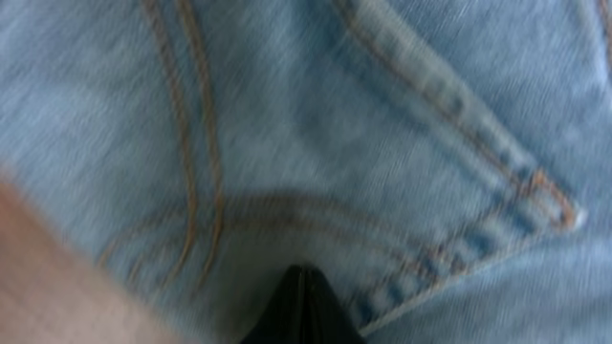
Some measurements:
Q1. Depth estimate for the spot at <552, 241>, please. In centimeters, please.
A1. ~9.2 centimeters.

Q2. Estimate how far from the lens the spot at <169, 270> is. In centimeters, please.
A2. ~9.1 centimeters.

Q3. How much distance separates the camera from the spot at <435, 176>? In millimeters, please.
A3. ~89 millimeters.

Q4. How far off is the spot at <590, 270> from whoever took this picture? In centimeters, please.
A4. ~9.4 centimeters.

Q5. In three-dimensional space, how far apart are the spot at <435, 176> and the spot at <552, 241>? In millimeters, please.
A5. ~41 millimeters.

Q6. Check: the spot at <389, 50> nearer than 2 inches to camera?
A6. No.

